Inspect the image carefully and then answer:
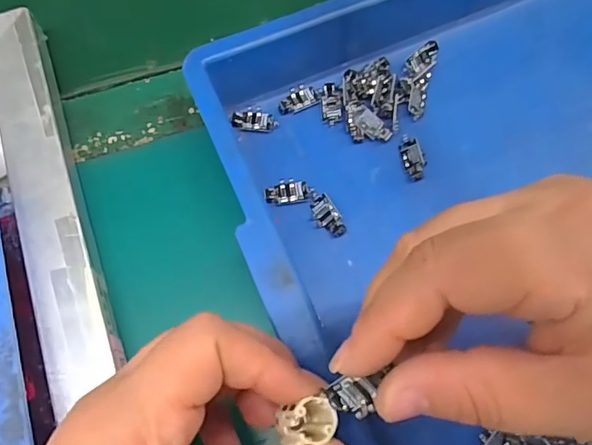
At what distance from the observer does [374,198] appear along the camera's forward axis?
0.277m

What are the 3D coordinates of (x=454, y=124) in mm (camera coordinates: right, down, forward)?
(90, -55, 292)

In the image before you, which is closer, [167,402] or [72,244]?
[167,402]

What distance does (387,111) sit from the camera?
0.952ft

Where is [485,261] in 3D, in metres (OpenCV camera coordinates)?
(0.046, 0.010, 0.127)

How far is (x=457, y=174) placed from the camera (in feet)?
0.903

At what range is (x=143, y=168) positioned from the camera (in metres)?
0.295

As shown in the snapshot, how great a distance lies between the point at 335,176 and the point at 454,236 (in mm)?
156

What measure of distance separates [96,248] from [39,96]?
0.092 meters

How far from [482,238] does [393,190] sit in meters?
0.148

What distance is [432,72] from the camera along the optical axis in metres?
0.303

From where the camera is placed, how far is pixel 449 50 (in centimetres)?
30.6

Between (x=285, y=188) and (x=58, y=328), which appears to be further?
(x=285, y=188)

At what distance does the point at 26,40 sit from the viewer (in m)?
0.303

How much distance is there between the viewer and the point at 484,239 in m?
0.130

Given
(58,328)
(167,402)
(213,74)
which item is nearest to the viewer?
(167,402)

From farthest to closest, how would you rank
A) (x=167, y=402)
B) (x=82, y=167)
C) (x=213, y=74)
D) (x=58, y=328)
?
(x=82, y=167) > (x=213, y=74) > (x=58, y=328) > (x=167, y=402)

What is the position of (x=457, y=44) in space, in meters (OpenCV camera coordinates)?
(0.097, -0.106, 0.309)

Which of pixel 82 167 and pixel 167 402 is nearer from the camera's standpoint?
pixel 167 402

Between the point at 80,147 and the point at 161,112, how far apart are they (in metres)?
0.050

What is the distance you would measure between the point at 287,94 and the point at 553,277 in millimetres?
210

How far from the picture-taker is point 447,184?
0.895 feet

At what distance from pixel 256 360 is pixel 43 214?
0.538 feet
